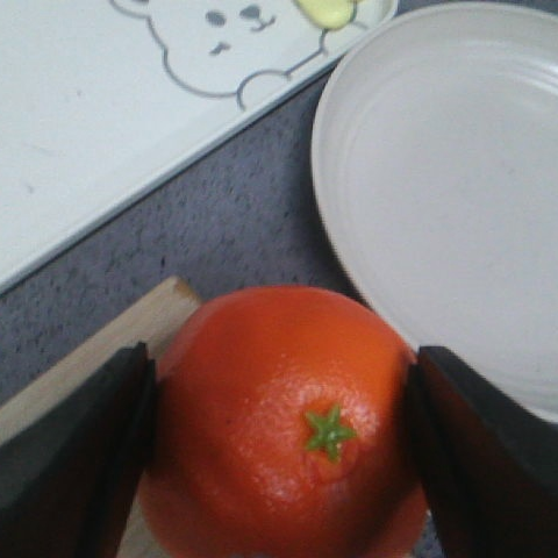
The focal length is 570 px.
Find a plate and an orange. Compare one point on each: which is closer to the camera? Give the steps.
Plate: at (484, 130), depth ≈ 27.5 cm
Orange: at (283, 459), depth ≈ 10.2 cm
Comparison: 10.2 < 27.5
Closer to the camera: orange
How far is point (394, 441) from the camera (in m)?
0.109
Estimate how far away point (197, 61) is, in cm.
26.5
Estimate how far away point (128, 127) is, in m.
0.242
